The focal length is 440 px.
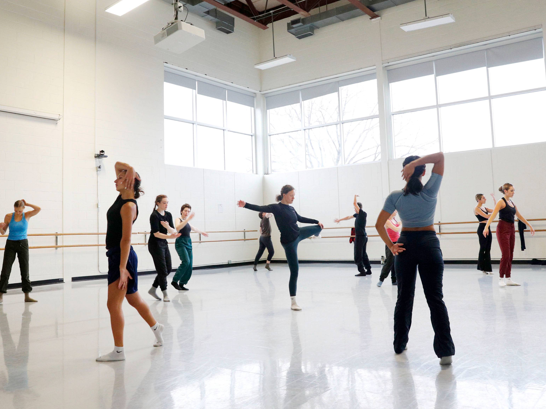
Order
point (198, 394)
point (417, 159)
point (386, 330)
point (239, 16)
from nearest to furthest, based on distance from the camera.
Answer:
1. point (198, 394)
2. point (417, 159)
3. point (386, 330)
4. point (239, 16)

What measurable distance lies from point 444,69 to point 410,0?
6.70 feet

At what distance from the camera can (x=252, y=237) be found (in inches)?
541

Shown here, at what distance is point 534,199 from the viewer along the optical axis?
10.1 m

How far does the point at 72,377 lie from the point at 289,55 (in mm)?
10164

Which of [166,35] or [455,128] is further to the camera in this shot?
[455,128]

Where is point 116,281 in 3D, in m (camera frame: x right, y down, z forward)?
(-1.17, 0.57, 3.30)

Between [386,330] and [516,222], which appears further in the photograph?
[516,222]

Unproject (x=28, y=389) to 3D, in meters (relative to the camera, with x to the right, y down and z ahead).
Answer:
(-1.51, 1.15, 2.74)

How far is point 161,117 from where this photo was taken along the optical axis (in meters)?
11.3

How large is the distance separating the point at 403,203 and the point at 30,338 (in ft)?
12.0

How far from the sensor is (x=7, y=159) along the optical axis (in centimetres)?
849

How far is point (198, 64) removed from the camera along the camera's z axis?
1228 centimetres

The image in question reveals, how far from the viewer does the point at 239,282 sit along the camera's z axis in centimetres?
856

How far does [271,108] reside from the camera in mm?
14401

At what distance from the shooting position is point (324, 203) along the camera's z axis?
13058mm

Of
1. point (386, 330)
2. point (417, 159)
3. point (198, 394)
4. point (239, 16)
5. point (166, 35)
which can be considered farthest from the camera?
point (239, 16)

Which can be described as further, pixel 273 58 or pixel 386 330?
pixel 273 58

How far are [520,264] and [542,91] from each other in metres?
4.09

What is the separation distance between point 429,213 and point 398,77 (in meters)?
9.98

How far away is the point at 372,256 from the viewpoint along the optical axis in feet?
39.8

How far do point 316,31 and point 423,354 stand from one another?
38.6 ft

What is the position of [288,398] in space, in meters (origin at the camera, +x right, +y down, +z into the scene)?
(0.09, 1.09, 2.46)
